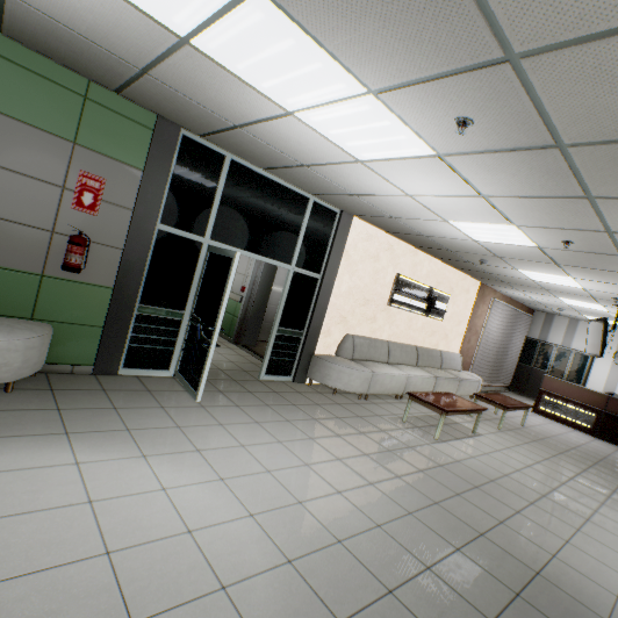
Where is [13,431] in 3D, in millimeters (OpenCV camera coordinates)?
(-2424, 1009, 3183)

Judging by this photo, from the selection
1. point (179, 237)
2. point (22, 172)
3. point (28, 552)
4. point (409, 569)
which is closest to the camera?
point (28, 552)

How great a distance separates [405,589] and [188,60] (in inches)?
169

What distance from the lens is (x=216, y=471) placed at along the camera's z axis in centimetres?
337

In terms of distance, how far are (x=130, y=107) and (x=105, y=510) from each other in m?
4.19

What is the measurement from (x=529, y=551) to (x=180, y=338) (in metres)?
4.79

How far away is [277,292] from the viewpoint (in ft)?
33.5

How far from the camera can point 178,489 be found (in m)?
2.98

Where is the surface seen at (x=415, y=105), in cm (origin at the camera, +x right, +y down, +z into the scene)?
(77, -147, 266)

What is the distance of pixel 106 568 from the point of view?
6.99ft

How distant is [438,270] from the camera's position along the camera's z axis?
920 centimetres

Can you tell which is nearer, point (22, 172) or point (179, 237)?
point (22, 172)

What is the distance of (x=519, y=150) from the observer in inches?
112

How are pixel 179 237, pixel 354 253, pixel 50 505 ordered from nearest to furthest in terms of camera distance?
1. pixel 50 505
2. pixel 179 237
3. pixel 354 253

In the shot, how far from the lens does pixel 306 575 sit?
2434 mm

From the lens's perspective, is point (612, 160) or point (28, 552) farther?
point (612, 160)

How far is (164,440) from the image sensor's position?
366 cm

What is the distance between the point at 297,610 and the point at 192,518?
3.18 feet

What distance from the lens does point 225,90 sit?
3355 mm

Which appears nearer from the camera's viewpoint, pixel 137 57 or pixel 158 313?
pixel 137 57

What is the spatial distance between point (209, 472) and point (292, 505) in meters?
0.79

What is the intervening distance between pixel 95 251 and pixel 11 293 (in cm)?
93

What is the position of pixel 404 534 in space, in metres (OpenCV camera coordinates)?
(0.83, 1.94, 3.14)
